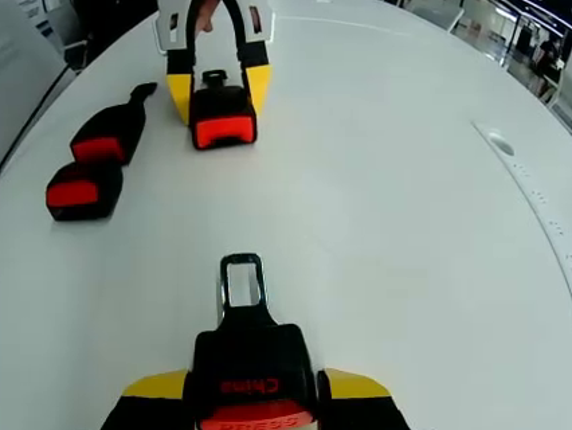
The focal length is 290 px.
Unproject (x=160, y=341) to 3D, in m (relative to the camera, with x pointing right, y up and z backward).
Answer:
(-0.063, -0.063, -0.123)

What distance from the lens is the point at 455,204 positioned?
22.0cm

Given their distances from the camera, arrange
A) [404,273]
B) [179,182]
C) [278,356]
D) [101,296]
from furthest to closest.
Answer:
[179,182]
[404,273]
[101,296]
[278,356]

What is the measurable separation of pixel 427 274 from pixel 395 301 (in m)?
0.04

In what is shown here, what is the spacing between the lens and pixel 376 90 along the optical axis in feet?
1.12

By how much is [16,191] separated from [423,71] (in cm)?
61.3

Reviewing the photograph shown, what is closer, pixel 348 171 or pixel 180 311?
pixel 180 311

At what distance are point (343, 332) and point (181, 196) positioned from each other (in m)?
0.14

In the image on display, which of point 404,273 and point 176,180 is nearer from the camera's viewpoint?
point 404,273

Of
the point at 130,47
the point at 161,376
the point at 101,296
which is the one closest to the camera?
the point at 161,376

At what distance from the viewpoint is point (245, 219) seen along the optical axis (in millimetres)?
181

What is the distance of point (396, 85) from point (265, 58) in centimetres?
23.9

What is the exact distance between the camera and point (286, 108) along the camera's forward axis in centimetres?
28.1

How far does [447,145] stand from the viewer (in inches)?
11.19

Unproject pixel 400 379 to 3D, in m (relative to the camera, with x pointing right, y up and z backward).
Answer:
(0.065, -0.084, -0.125)

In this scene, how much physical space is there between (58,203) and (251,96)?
6.89 inches

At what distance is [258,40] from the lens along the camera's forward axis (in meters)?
0.21

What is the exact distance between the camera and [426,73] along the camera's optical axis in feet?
1.41

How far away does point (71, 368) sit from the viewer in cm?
10.3

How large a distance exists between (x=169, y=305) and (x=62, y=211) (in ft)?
0.34

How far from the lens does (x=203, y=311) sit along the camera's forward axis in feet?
0.45

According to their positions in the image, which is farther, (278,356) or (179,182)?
(179,182)

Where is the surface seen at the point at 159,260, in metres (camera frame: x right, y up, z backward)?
(-0.075, -0.025, -0.155)
